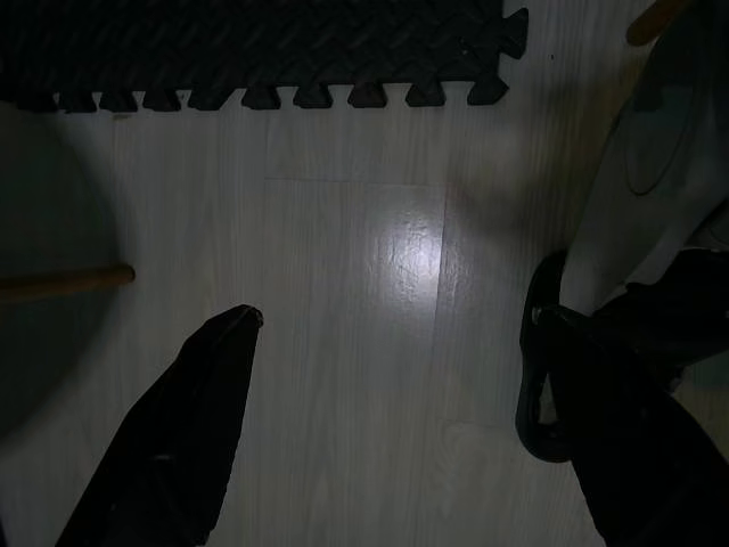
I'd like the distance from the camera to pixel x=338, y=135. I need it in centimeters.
47.1 cm.
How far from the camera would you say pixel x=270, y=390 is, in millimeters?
551 mm.
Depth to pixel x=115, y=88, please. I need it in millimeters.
496 mm.
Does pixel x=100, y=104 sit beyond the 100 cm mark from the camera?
No.
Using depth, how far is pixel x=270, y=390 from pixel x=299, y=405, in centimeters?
3.8 cm.
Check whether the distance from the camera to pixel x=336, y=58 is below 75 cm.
Yes.
